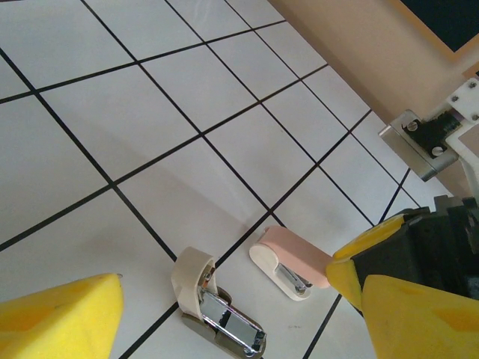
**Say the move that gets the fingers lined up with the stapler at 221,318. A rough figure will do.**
1 centimetre to the left and 10 centimetres down, then it's aligned.

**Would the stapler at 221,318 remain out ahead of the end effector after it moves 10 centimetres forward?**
No.

